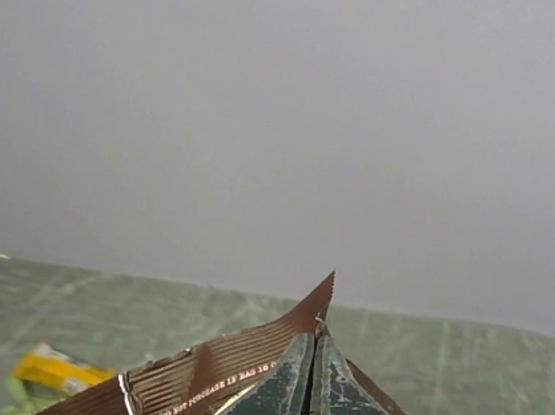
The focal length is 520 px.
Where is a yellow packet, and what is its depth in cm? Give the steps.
Location: (47, 367)
Endpoints: (58, 390), (70, 358)
Apparent size = √((70 - 58)² + (390 - 358)²) = 34 px
True size ≈ 4.5 cm
Distance = focal length · true size / apparent size = 520 · 4.5 / 34 = 68.8 cm
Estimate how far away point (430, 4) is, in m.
0.554
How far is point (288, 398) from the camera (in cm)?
9.6
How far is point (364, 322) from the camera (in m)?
0.913
